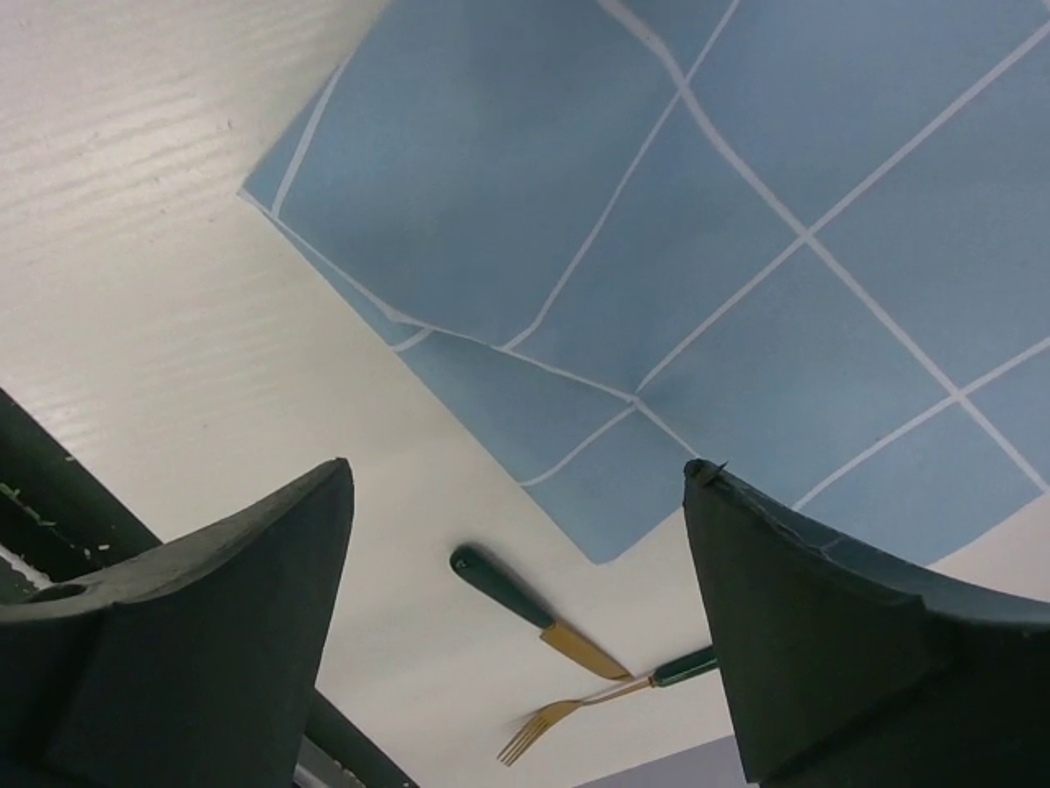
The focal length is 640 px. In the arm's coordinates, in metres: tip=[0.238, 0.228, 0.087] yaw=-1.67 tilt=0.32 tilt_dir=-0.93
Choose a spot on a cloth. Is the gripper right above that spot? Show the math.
Cloth: pixel (658, 233)
Spot straight below the gripper: (463, 308)
Error right in the image ≈ 0.063 m
Error up in the image ≈ 0.020 m
Image right, in the arm's axes = (cos(yaw), sin(yaw)) = (cos(-1.67), sin(-1.67)) = (-0.099, -0.995)
Image up, in the arm's axes = (-sin(yaw), cos(yaw)) = (0.995, -0.099)
Move = error right × image right + error up × image up = 0.063 × (-0.099, -0.995) + 0.020 × (0.995, -0.099) = (0.014, -0.065) m
New position = tip + move = (0.238, 0.228) + (0.014, -0.065) = (0.252, 0.163) m
Distance to move = √(0.014² + (-0.065)²) = 0.066 m
Lined up (within 0.02 m)? 0.066 ≥ 0.02, so no
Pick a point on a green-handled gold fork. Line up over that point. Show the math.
Green-handled gold fork: pixel (698, 664)
Spot straight below the gripper: (463, 308)
Error right in the image ≈ 0.133 m
Error up in the image ≈ -0.271 m
Image right, in the arm's axes = (cos(yaw), sin(yaw)) = (cos(-1.67), sin(-1.67)) = (-0.099, -0.995)
Image up, in the arm's axes = (-sin(yaw), cos(yaw)) = (0.995, -0.099)
Move = error right × image right + error up × image up = 0.133 × (-0.099, -0.995) + (-0.271) × (0.995, -0.099) = (-0.283, -0.106) m
New position = tip + move = (0.238, 0.228) + (-0.283, -0.106) = (-0.045, 0.122) m
Distance to move = √((-0.283)² + (-0.106)²) = 0.302 m
Lined up already (within 0.02 m)? 0.302 ≥ 0.02, so no
